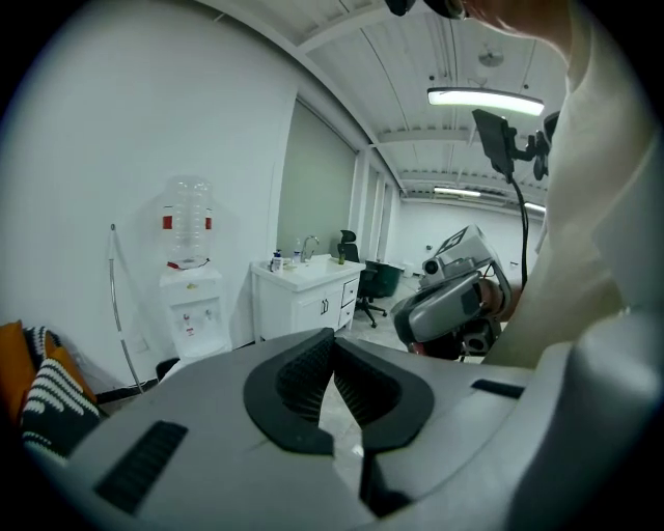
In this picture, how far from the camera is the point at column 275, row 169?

approx. 115 cm

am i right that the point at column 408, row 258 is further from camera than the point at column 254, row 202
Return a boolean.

true

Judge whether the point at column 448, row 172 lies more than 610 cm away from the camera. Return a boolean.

false

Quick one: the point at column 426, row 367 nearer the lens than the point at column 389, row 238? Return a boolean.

true

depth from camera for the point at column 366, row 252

approx. 353 cm

